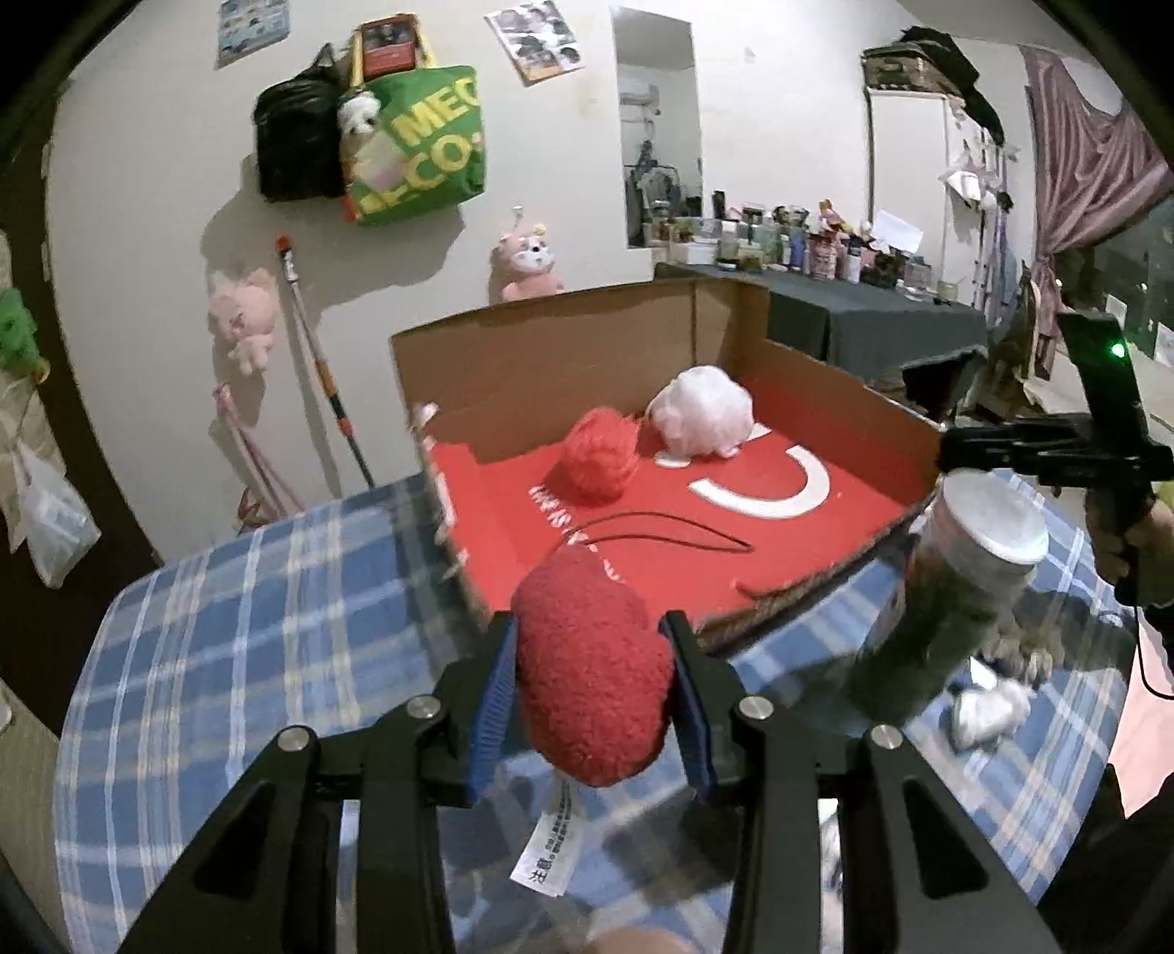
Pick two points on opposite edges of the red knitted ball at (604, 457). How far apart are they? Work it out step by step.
Physical span: about 5.8 cm
Edges: (564, 437), (634, 472)
Apparent span = sqrt((634 - 564)^2 + (472 - 437)^2) = 78 px
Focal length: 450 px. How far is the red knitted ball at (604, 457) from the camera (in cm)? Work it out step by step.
Depth = focal length * physical span / apparent span = 450 * 5.8 / 78 = 33.5 cm
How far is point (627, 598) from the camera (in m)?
0.115
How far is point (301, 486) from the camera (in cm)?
113.2
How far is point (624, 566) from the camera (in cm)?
28.4
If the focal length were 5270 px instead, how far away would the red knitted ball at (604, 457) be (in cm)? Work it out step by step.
Depth = focal length * physical span / apparent span = 5270 * 5.8 / 78 = 391.9 cm
